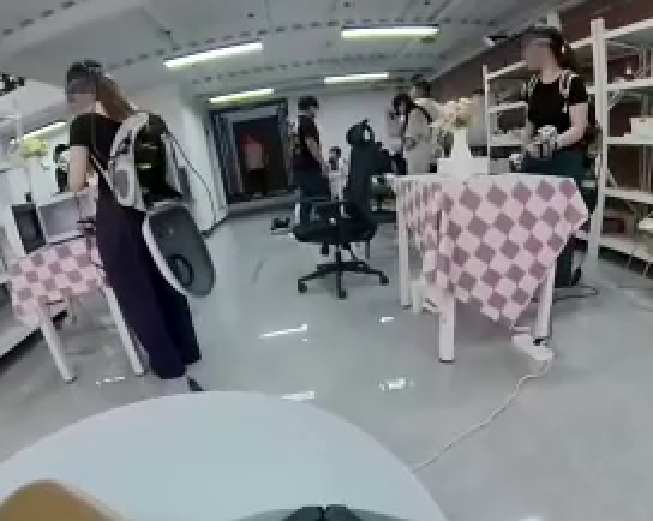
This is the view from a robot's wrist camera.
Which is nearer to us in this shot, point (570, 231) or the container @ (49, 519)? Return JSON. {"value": "container @ (49, 519)"}
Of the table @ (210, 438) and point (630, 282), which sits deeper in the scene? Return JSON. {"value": "point (630, 282)"}
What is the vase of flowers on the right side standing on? A table with a checkered cloth
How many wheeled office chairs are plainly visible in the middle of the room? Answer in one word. One
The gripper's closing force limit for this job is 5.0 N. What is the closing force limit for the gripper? The gripper's closing force limit is 5.0 N.
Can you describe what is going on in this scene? Several people are standing around a bright indoor workspace with a shiny grey floor and ceiling strip lights. Two of them, one on each side, wear dark clothes and gear on their heads and backs. There are also tables with checkered cloths, a wheeled office chair and white shelves.
